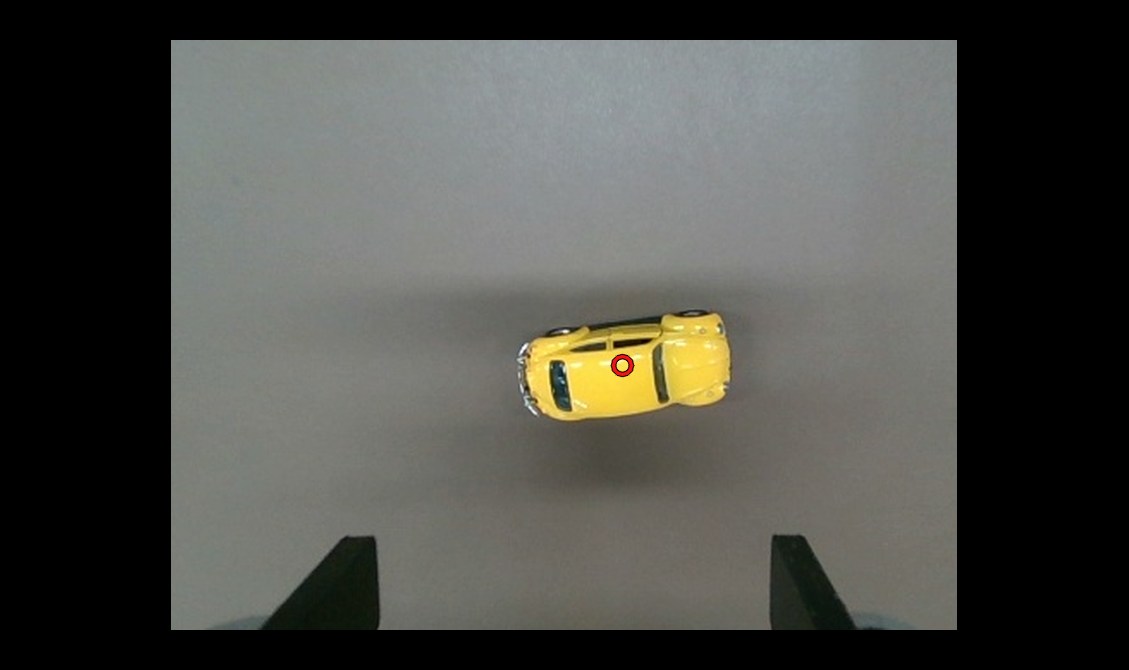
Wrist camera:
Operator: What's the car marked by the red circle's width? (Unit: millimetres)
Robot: 47 millimeters.
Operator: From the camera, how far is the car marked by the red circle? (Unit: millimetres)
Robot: 325 millimeters.
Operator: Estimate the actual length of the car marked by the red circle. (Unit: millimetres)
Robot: 109 millimeters.
